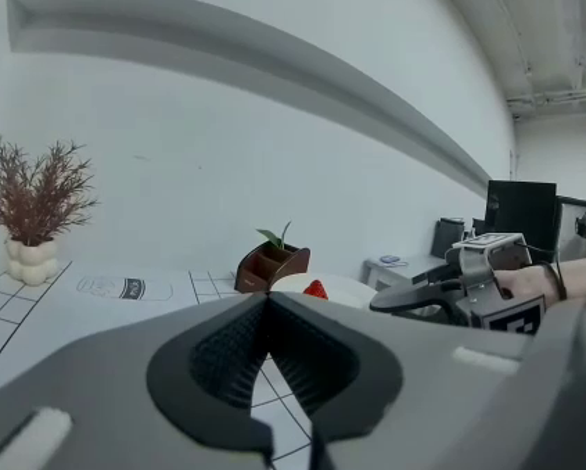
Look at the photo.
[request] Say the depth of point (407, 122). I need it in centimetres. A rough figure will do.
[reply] Point (407, 122) sits about 93 cm away.
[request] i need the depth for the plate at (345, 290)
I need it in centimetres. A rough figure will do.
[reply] Maybe 31 cm.
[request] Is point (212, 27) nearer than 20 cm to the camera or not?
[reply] no
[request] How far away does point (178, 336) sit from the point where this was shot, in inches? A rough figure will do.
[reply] 3 in.
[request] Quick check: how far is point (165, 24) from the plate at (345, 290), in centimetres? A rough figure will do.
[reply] My estimate is 84 cm.
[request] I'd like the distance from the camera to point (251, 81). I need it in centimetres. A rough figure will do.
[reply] Maybe 56 cm.
